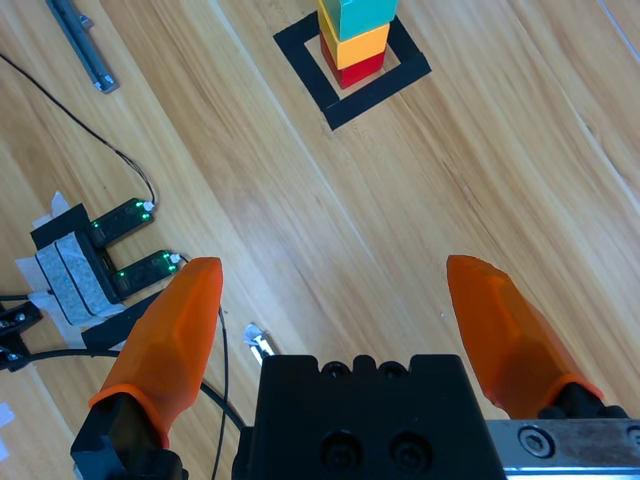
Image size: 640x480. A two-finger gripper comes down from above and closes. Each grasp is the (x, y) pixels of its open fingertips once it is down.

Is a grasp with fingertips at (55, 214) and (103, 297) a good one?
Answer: No

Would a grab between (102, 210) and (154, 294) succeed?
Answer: Yes

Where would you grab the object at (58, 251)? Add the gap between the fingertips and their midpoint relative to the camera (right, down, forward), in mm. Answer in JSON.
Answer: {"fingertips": [[92, 216], [138, 305]], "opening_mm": 90, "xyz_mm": [-182, 11, 347]}

